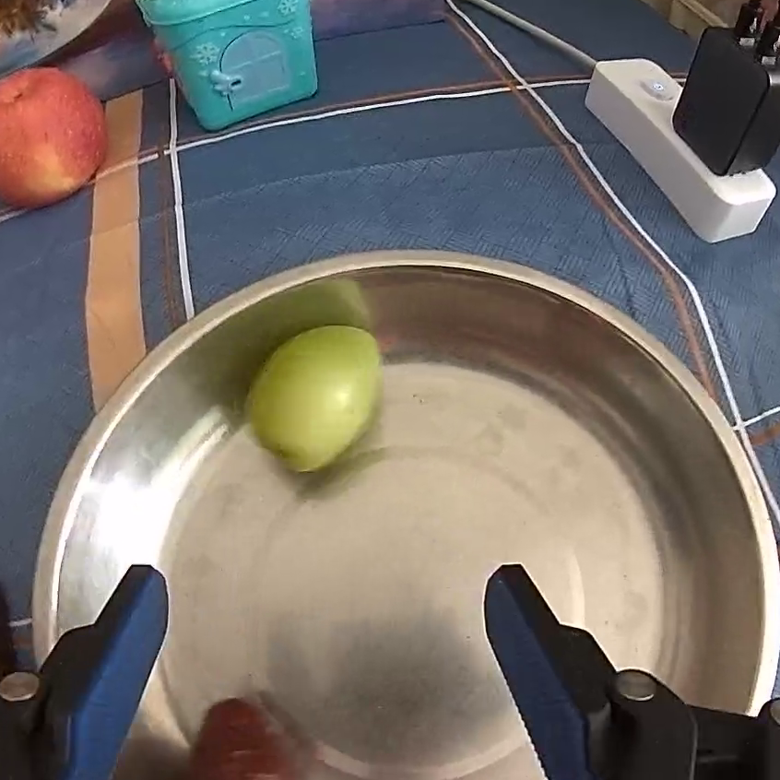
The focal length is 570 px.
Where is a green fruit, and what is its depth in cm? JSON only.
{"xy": [318, 396], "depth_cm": 17.1}
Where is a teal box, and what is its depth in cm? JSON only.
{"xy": [233, 37], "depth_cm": 22.3}
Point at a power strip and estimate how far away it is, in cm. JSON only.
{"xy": [676, 164], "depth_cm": 21.0}
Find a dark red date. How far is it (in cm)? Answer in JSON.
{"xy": [240, 765], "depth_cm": 12.7}
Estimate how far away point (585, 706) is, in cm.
6.7
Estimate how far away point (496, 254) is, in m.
0.21
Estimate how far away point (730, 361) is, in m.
0.18
